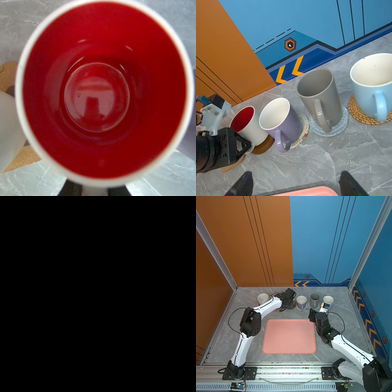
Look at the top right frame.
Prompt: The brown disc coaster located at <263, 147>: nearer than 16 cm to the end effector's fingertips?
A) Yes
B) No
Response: B)

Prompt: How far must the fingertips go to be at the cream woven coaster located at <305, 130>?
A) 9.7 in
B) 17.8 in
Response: A)

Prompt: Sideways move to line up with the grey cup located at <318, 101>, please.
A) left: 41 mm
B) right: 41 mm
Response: B)

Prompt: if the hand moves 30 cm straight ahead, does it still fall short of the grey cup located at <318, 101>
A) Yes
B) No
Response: B)

